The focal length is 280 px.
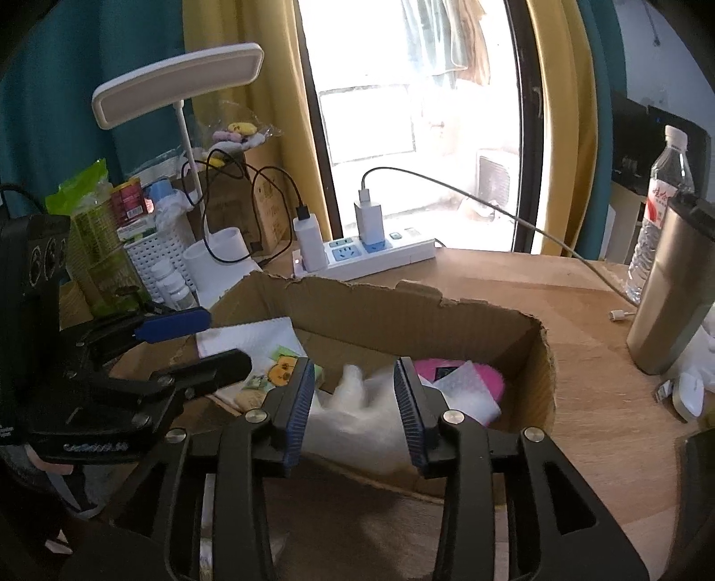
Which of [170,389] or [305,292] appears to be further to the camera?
[305,292]

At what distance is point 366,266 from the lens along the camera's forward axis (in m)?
0.344

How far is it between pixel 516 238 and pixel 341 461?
1240 millimetres

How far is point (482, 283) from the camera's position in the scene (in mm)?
304

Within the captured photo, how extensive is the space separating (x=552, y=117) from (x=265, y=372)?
890mm

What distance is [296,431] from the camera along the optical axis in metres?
0.081

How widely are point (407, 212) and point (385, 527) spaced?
6.557 feet

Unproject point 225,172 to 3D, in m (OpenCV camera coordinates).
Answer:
(-0.170, -0.159, 0.313)

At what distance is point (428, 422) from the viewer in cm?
7.5

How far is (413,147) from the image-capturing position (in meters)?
1.553

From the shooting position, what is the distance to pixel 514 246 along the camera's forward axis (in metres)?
1.094

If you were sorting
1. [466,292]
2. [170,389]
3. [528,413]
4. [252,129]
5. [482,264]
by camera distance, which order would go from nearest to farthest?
[170,389]
[528,413]
[466,292]
[482,264]
[252,129]

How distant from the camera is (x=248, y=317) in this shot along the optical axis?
0.264 meters

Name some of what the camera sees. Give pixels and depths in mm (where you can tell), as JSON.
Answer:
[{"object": "water bottle", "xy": [662, 191]}, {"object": "white folded cloth", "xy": [250, 338], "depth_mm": 235}, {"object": "white fluffy cloth", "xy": [358, 416]}, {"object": "open cardboard box", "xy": [402, 321], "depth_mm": 213}, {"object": "steel tumbler", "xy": [670, 285]}]

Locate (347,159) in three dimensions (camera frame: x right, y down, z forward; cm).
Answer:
(-3.6, -92.0, 175.9)

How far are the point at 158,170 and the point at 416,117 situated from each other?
4.809 ft

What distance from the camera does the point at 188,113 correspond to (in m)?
0.422

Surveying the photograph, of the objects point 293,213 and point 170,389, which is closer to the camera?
point 170,389
